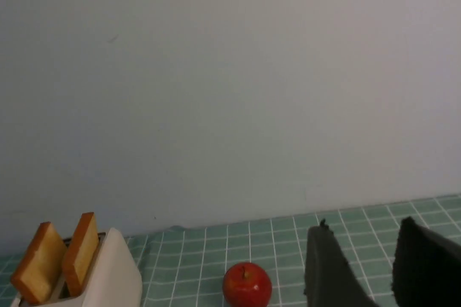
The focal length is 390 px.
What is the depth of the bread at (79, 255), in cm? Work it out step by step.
Actual span ≈ 12.2 cm
Endpoints: (68, 289), (93, 213)
Span in the image = √((93 - 68)² + (289 - 213)²) = 80 px
Distance = focal length × actual span / span in the image = 390 × 12.2 / 80 = 59.5 cm
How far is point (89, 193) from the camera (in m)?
0.80
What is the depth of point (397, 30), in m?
0.62
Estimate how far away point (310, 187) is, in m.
0.77
